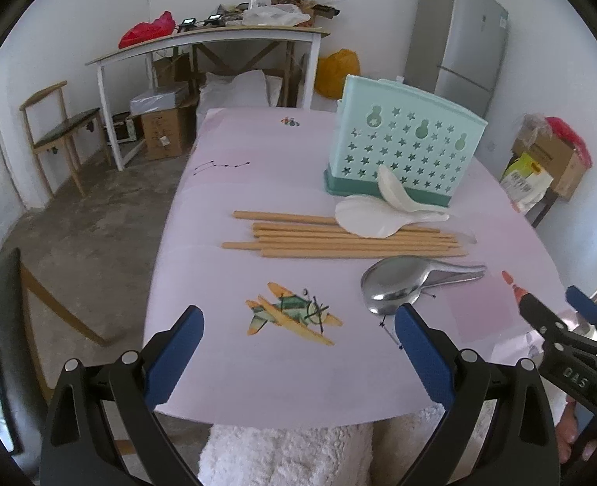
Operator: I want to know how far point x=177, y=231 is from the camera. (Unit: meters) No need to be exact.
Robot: 0.22
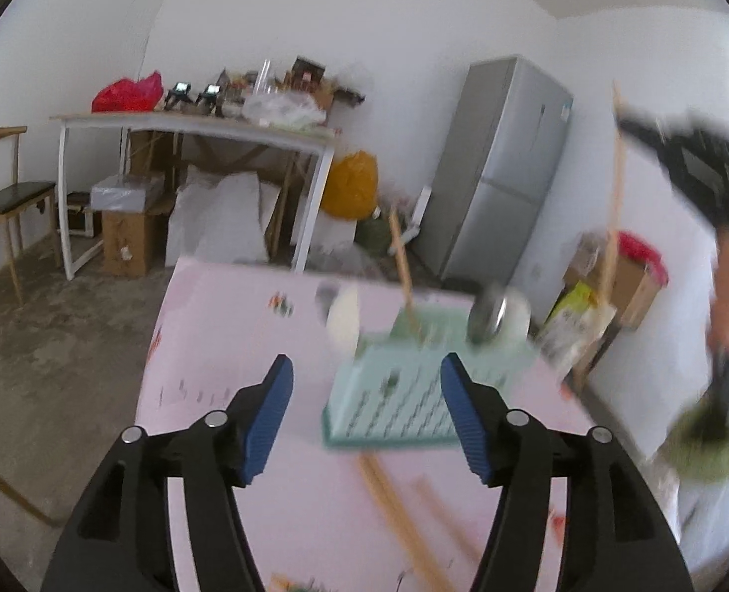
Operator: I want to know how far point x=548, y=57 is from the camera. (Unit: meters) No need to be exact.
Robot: 1.68
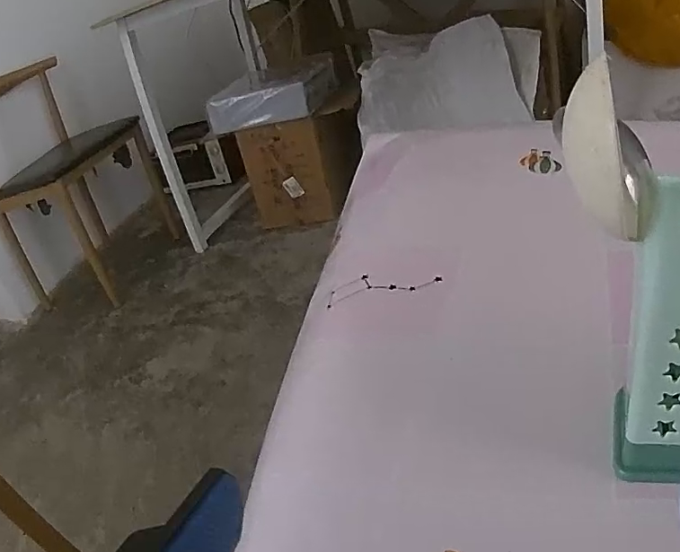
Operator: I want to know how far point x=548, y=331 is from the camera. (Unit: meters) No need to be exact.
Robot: 0.29
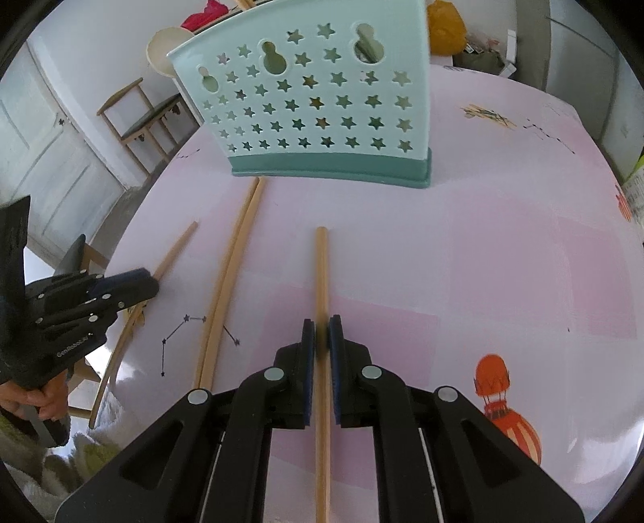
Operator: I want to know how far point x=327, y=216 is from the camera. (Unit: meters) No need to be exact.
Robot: 0.17
